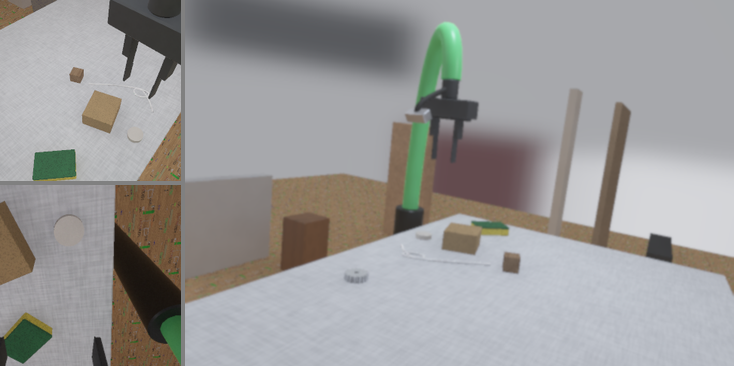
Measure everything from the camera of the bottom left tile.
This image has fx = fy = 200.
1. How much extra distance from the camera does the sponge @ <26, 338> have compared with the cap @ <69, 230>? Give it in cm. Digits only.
6.2
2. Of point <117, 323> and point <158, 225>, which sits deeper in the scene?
point <117, 323>
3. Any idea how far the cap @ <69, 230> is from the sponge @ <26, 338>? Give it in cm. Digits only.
20.2
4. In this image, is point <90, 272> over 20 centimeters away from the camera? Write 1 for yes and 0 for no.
1
